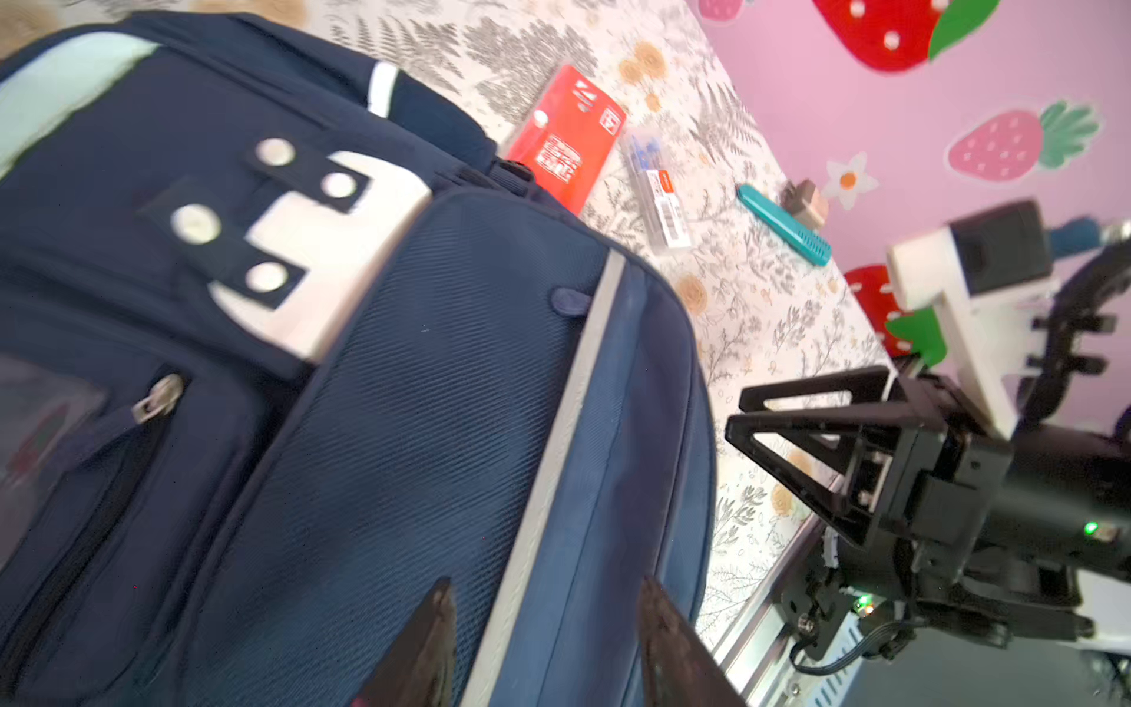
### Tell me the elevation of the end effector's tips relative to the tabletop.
The drop is 196 millimetres.

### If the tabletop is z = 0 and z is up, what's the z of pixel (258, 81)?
It's 76 millimetres up.

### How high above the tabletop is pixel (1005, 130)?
Its height is 154 millimetres.

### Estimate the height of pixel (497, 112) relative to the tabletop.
It's 0 millimetres up.

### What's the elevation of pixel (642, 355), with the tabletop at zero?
Its height is 120 millimetres.

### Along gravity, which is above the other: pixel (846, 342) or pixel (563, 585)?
It's pixel (563, 585).

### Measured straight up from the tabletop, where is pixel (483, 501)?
Its height is 119 millimetres.

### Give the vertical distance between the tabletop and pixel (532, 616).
Its height is 126 millimetres.

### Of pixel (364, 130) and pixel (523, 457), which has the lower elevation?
Pixel (364, 130) is lower.

